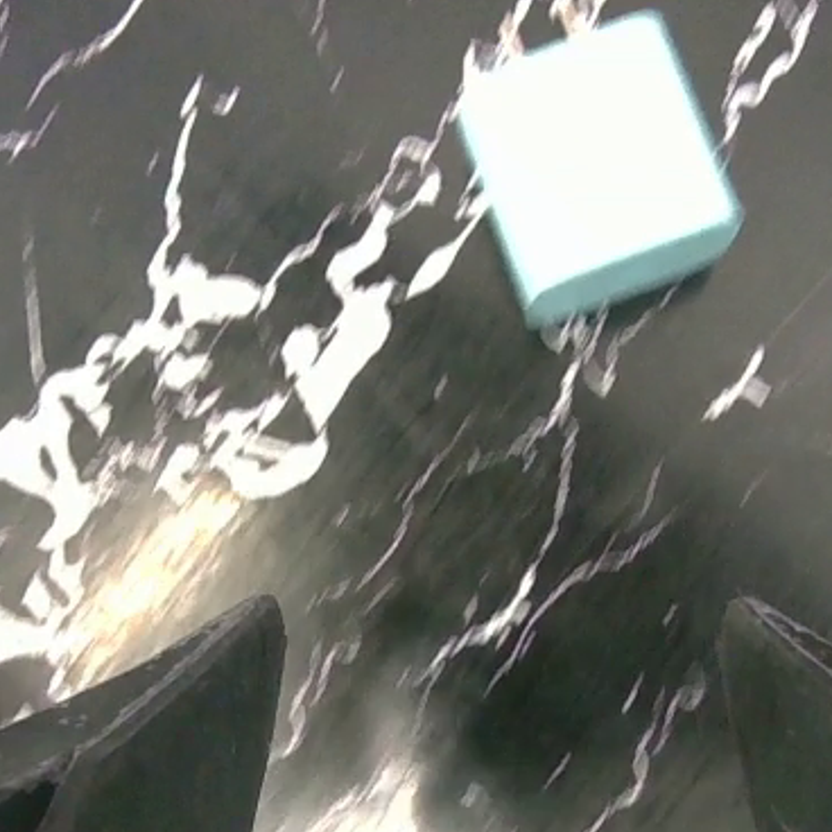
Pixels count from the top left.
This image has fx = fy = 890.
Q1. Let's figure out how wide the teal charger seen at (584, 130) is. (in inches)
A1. Approximately 1.6 in.

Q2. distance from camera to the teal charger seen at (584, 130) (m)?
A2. Approximately 0.162 m.

